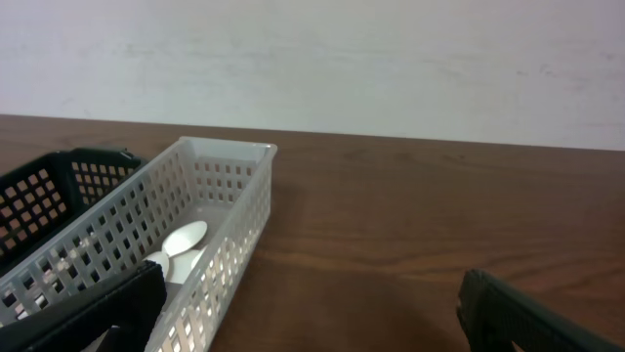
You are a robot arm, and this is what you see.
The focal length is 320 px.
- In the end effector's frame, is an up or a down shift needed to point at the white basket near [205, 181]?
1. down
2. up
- 1
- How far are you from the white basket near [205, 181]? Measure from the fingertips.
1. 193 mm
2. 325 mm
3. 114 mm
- 2
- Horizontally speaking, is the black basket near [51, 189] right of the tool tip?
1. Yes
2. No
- 2
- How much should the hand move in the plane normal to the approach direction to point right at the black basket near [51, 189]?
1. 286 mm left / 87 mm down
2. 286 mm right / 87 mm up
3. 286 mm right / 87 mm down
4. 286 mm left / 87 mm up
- 1
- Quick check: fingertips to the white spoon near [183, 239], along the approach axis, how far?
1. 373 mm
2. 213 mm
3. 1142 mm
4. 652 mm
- 2
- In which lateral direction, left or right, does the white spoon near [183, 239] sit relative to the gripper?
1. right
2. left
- 2
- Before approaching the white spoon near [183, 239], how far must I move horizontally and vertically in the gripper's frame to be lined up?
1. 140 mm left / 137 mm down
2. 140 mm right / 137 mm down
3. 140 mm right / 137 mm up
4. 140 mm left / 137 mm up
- 1
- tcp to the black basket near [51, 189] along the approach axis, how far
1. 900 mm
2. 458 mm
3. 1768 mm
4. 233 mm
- 4
